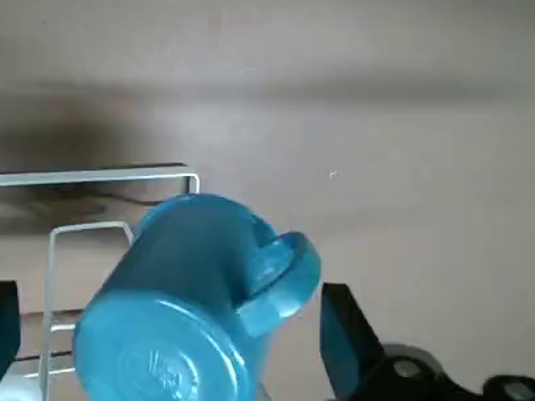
<question>fingertips to the blue cup seen at (186, 331) under 3 centimetres? (yes/no)</question>
<answer>Yes</answer>
